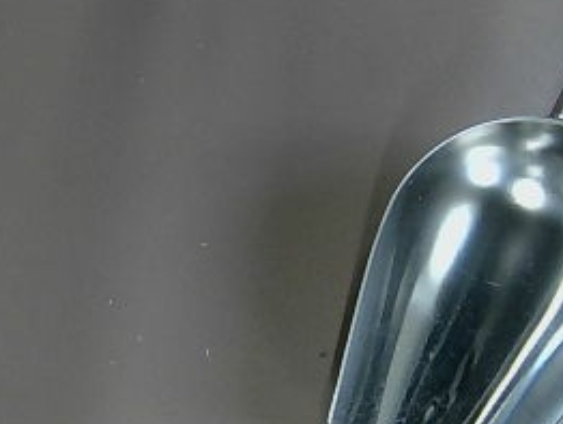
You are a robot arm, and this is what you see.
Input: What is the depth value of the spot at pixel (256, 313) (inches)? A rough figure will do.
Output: Depth: 15 inches.
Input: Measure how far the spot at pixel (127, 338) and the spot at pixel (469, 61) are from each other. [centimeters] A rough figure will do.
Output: ~17 centimeters
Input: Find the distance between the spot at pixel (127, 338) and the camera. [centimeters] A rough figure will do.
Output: 39 centimeters from the camera.
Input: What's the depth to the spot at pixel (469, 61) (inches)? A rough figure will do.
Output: About 16 inches from the camera.
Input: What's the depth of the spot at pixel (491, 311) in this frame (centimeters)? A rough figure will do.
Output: About 37 centimeters.
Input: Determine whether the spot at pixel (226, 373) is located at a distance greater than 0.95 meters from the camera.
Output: No.
